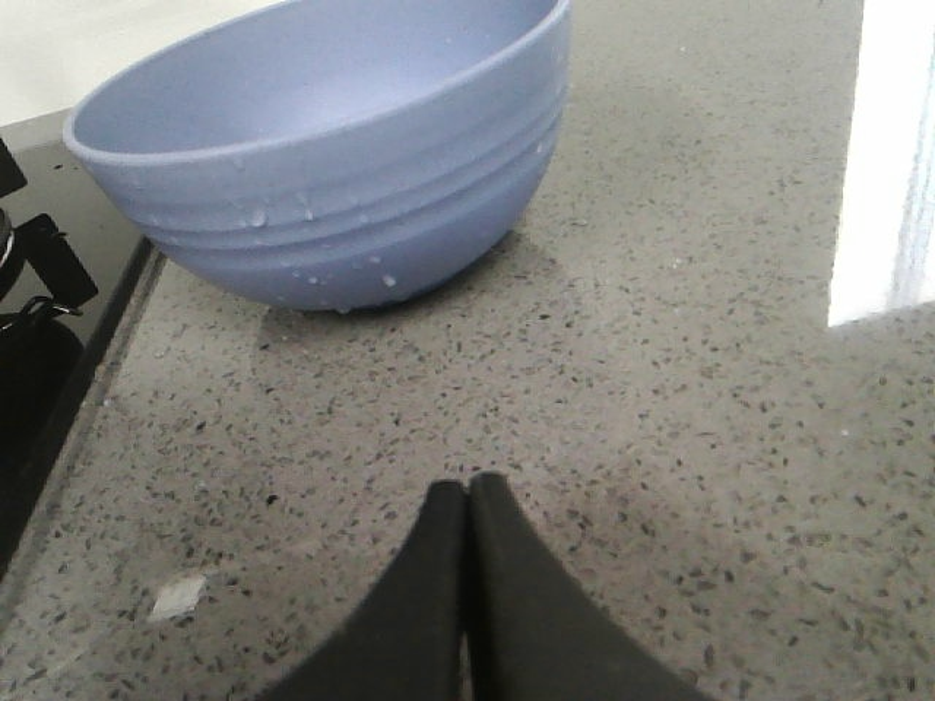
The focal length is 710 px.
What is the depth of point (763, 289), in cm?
19.7
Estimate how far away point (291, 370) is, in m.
0.21
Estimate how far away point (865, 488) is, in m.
0.14
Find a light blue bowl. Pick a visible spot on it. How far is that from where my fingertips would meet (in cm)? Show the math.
Where the fingertips would meet: at (477, 529), depth ≈ 11.7 cm
Light blue bowl: at (329, 145), depth ≈ 15.4 cm
Ahead = object depth - fingertip depth = 15.4 - 11.7 = 3.7 cm
Right of the fingertips ≈ -3.1 cm
Down from the fingertips ≈ -7.3 cm
Total distance = √(ahead² + right² + down²) = √(3.7² + (-3.1)² + (-7.3)²) = 8.8 cm
